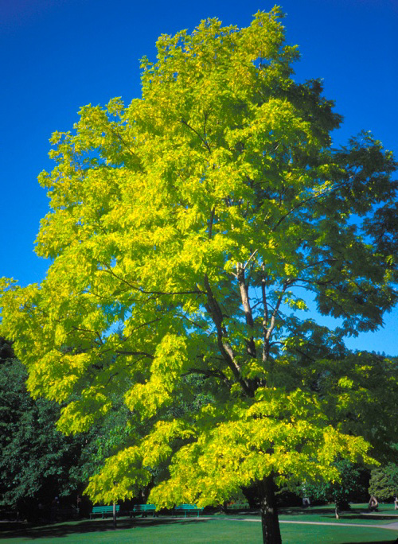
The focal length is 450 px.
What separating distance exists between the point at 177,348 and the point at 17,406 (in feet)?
69.8

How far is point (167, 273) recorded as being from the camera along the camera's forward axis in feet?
25.3

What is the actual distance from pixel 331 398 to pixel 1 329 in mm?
6836

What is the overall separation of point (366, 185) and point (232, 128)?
4071 millimetres

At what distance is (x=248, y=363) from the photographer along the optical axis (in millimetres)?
9352

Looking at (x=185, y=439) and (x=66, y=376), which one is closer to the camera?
(x=66, y=376)

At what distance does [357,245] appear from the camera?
11.3 metres

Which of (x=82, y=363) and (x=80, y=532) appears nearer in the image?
(x=82, y=363)

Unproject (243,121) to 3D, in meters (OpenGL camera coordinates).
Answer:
(0.99, 3.36, -9.96)

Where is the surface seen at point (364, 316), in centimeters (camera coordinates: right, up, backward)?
(439, -119, -1186)

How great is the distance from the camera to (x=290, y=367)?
1106cm

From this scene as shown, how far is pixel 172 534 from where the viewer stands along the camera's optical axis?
73.0 feet

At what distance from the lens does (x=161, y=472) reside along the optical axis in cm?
992

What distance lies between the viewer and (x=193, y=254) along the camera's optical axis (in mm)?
7414

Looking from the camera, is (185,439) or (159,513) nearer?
(185,439)

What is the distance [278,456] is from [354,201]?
714 centimetres

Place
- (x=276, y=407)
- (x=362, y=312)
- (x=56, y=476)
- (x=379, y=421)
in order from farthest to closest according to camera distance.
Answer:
(x=56, y=476) → (x=362, y=312) → (x=379, y=421) → (x=276, y=407)

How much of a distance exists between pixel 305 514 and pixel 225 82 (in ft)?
101

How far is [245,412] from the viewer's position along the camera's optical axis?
813 centimetres

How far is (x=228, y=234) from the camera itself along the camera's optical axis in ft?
28.0

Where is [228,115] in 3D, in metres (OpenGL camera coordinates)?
(0.66, 3.45, -9.85)

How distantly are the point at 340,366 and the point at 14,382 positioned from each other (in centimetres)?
2133

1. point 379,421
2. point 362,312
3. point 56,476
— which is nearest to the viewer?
point 379,421
